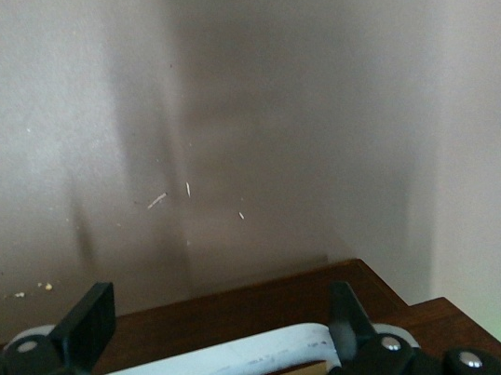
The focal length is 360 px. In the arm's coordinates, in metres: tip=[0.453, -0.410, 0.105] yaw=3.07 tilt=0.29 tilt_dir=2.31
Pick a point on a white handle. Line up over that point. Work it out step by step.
White handle: at (250, 354)
Spot straight below the gripper: (197, 196)
Offset right in the picture ≈ 0.006 m
Offset up in the picture ≈ -0.006 m
Picture right, in the arm's axes = (cos(yaw), sin(yaw)) = (cos(3.07), sin(3.07)) = (-0.997, 0.072)
Picture up, in the arm's axes = (-sin(yaw), cos(yaw)) = (-0.072, -0.997)
Move = offset right × picture right + offset up × picture up = 0.006 × (-0.997, 0.072) + (-0.006) × (-0.072, -0.997) = (-0.006, 0.006) m
Goal = tip + move = (0.453, -0.410) + (-0.006, 0.006) = (0.447, -0.404) m
Length of the move = √((-0.006)² + 0.006²) = 0.008 m
Lined up already (within 0.02 m)? 0.008 < 0.02, so yes
